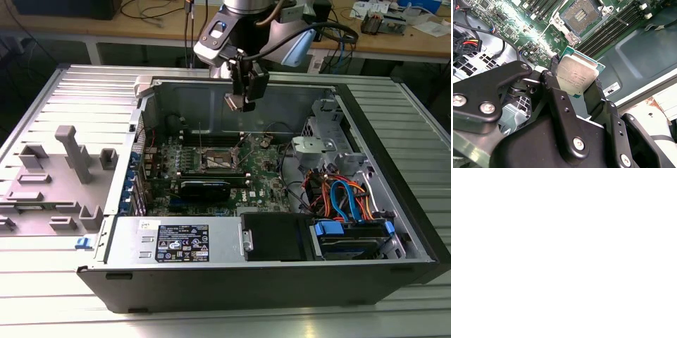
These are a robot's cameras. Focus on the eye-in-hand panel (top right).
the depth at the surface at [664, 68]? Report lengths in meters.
0.173 meters

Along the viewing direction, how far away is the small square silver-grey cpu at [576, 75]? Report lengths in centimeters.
14.5 centimeters

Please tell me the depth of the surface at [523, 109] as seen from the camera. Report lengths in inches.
11.9 inches

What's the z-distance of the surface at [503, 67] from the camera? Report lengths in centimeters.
9.2 centimeters

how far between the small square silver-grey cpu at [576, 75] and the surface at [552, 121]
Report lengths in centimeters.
7.7 centimeters

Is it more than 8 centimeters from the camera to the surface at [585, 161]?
nope

